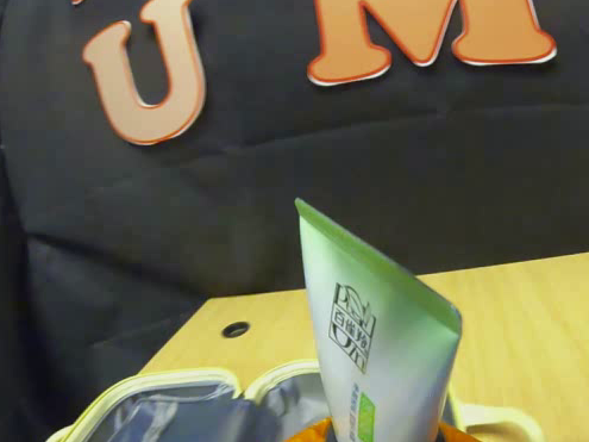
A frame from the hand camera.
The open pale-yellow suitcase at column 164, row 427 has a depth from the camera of 15.4 inches.
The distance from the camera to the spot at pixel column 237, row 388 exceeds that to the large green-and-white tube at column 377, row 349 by 12.2 inches.
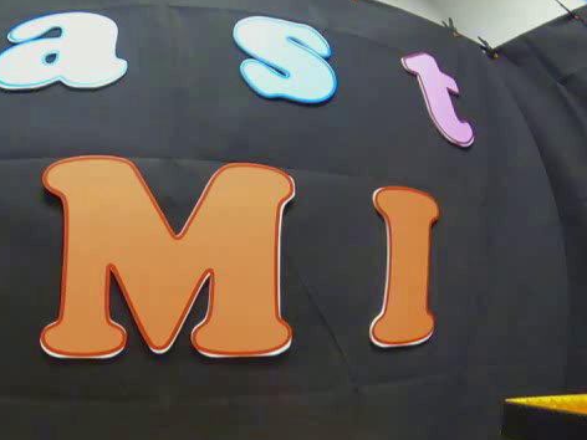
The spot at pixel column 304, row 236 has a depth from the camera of 25.1 inches.
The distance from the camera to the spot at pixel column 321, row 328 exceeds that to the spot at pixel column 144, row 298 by 5.1 inches.
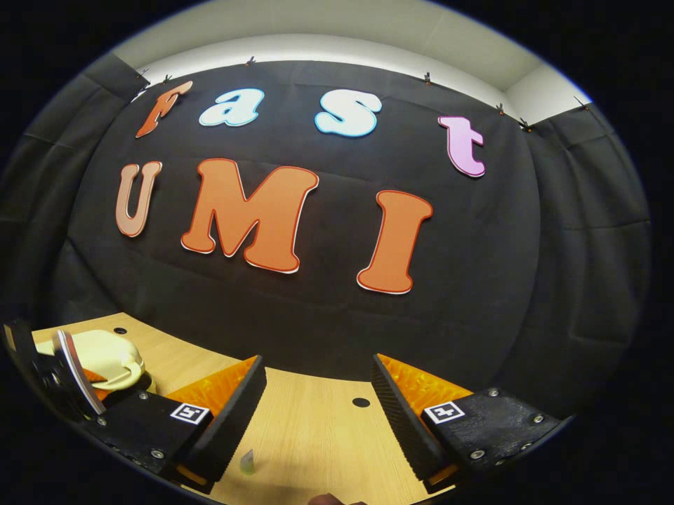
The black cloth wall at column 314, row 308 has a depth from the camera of 23.4 inches.
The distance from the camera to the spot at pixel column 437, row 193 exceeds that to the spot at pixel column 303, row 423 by 8.0 inches.
